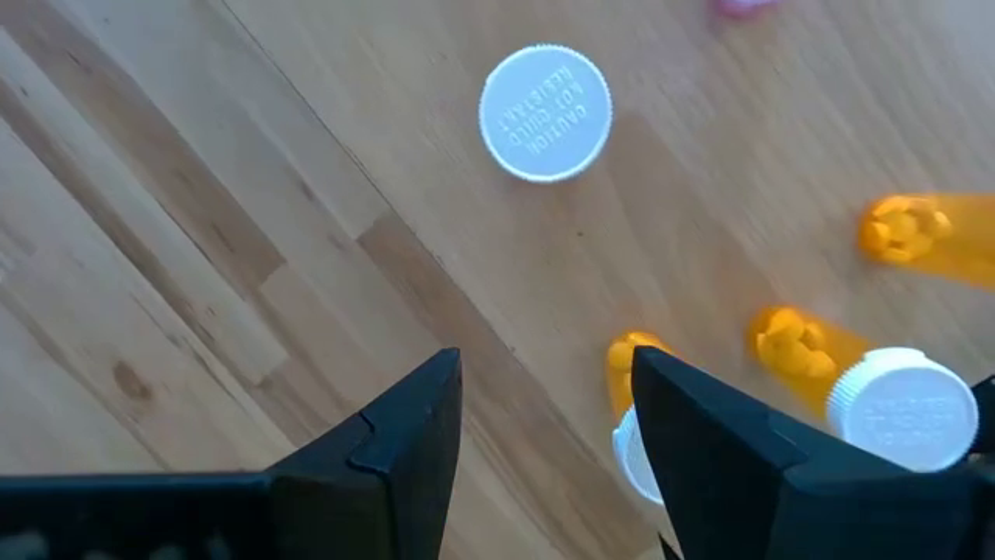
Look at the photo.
> If the rule is 'grab the white cap at (x=544, y=98) unless it is farther from the camera than the orange bottle at (x=927, y=232)', should the white cap at (x=544, y=98) be grabbed?
[A] yes
[B] no
[A]
> Towing the orange bottle at (x=927, y=232) and the white cap at (x=544, y=98) away from the lens together, is the orange bottle at (x=927, y=232) the trailing one?
[A] no
[B] yes
[A]
> With a horizontal ruler's zero at the left edge of the photo, which has the smaller reading, the orange bottle at (x=927, y=232) or the white cap at (x=544, y=98)?
[A] the white cap
[B] the orange bottle
[A]
> In standard image pixel coordinates, would the check x(the orange bottle at (x=927, y=232)) > x(the white cap at (x=544, y=98)) pass?
[A] no
[B] yes
[B]
